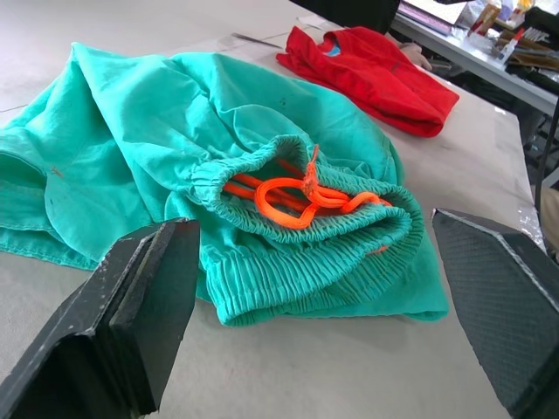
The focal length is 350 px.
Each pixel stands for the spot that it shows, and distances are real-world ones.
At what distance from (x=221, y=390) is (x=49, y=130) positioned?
155 millimetres

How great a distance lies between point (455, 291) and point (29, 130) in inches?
8.11

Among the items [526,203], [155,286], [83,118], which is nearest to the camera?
[155,286]

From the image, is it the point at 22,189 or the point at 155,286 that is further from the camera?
the point at 22,189

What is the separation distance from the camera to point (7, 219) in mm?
147

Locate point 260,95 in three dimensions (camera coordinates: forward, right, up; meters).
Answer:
(0.243, -0.014, 0.080)

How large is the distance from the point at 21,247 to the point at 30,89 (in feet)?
0.46

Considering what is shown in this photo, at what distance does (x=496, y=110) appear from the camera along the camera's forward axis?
0.61 meters

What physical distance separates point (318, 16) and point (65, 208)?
0.68m

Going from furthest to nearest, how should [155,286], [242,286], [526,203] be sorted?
[526,203] → [242,286] → [155,286]

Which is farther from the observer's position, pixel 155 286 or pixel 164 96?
pixel 164 96

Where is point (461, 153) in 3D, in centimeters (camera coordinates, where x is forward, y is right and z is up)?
(42.1, 22.3, 6.8)

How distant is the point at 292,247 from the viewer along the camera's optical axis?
0.512ft

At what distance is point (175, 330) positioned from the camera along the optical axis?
7.5cm

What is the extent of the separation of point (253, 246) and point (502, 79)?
4.404ft

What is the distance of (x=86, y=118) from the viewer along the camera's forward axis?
19.6 cm

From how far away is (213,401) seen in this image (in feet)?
0.44

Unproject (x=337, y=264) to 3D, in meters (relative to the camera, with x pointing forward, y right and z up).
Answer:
(0.155, 0.026, -0.025)

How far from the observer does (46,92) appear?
0.21 meters

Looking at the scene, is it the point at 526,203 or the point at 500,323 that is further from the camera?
the point at 526,203

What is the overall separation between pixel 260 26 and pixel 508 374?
1.790 ft

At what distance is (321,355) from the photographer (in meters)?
0.16

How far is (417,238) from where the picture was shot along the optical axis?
18.0 cm
